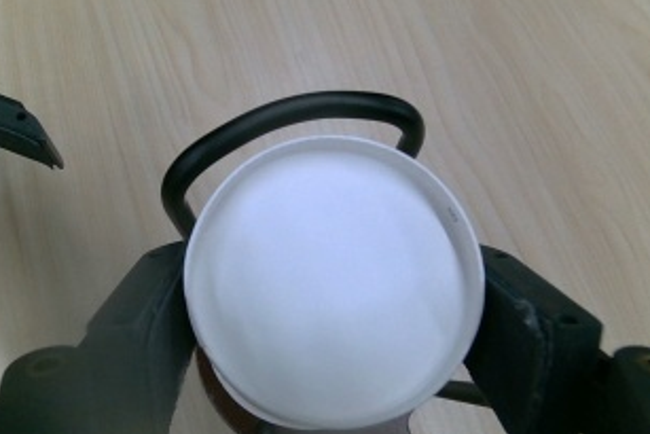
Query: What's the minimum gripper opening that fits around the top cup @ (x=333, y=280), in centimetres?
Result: 5.2 centimetres
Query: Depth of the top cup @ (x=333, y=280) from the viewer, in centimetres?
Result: 8.0 centimetres
